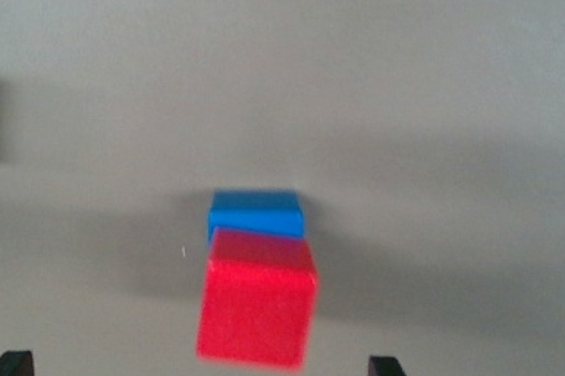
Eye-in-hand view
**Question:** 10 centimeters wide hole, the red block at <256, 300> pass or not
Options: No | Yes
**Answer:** Yes

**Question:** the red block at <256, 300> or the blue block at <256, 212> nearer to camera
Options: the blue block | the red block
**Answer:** the red block

